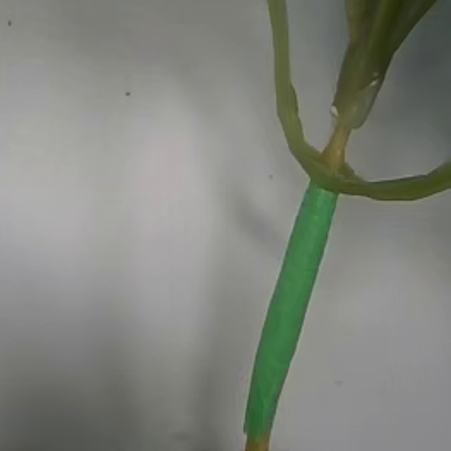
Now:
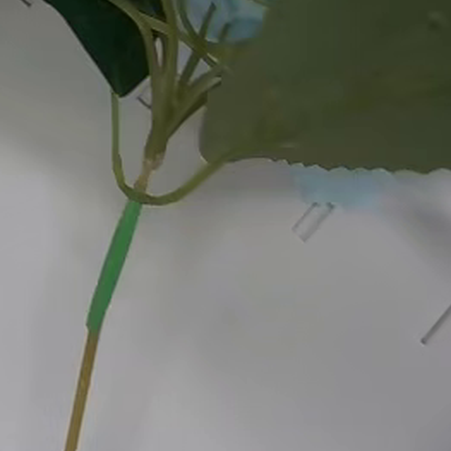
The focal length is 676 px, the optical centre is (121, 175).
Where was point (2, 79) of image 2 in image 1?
out of view
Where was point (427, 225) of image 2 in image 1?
out of view
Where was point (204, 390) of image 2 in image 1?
out of view
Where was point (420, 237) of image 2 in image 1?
out of view
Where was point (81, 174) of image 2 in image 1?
out of view
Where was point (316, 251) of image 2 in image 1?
out of view
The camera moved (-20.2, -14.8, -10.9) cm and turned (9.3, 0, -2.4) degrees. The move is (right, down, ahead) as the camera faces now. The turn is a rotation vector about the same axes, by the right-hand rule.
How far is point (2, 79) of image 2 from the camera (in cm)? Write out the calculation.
Same point in image 1: out of view, so can't triangulate
Depth ~ 19.8 cm
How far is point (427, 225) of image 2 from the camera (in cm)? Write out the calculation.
Same point in image 1: out of view, so can't triangulate
Depth ~ 19.8 cm
